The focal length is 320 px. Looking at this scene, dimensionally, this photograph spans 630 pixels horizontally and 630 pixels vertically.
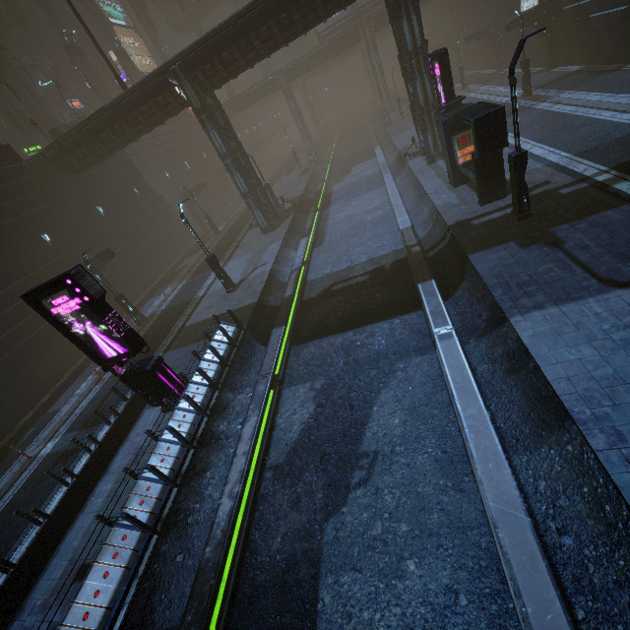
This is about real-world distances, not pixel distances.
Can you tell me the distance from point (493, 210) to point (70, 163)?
29.0m

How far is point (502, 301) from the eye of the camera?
9.41 m

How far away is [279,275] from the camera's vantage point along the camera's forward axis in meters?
19.7

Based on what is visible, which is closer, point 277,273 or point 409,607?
point 409,607

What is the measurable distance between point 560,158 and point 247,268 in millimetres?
17957

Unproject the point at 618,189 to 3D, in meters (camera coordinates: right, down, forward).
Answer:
(10.73, -4.44, 11.13)

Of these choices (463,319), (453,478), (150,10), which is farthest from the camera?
(150,10)

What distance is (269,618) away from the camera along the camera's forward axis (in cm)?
677

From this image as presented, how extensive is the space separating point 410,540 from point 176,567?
19.5 ft

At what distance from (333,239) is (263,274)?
5.79 metres

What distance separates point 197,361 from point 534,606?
43.5ft

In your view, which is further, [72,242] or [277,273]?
[72,242]

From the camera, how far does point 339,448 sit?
30.2 feet

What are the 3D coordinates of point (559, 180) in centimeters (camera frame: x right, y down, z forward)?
(1028, -565, 1324)

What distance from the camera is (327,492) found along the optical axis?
834 cm

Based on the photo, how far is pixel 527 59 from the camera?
23.3 metres

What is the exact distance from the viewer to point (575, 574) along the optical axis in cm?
533

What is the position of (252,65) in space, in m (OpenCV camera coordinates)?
(-4.13, -16.48, 20.80)

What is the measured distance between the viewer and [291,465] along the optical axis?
945cm

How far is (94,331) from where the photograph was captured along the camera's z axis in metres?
10.3

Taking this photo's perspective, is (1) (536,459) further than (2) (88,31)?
No

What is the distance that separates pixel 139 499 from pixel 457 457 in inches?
336

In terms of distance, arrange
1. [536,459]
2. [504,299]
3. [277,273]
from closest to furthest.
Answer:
[536,459] → [504,299] → [277,273]
